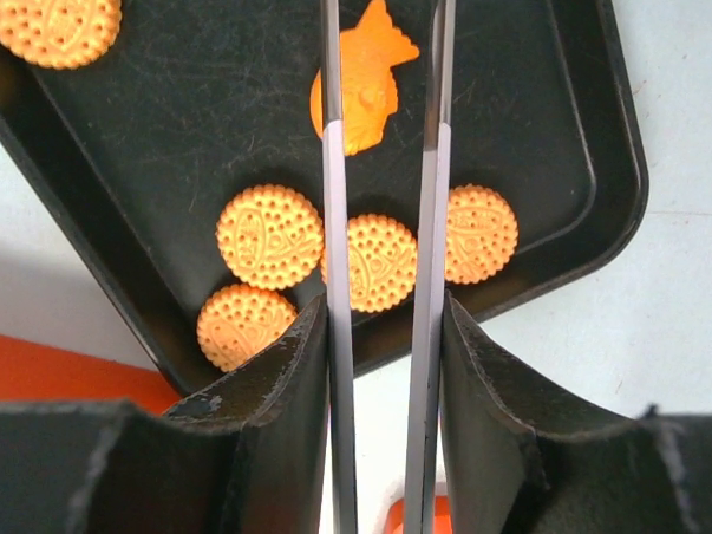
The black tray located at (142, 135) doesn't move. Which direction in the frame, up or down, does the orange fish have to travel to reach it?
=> down
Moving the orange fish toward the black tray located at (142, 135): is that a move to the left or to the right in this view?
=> left
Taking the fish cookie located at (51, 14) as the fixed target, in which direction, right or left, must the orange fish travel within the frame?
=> left
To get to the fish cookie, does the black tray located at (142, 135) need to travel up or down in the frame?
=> up
